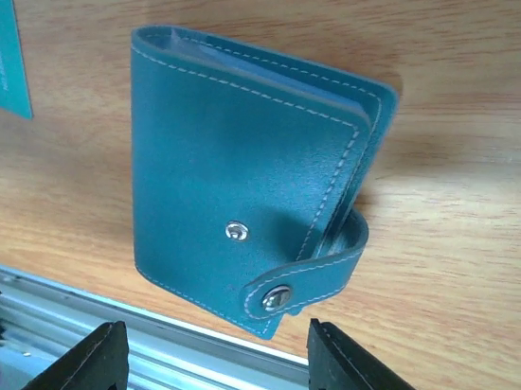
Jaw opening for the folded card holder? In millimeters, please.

Approximately 80 mm.

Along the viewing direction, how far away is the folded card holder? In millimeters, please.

Approximately 114 mm.

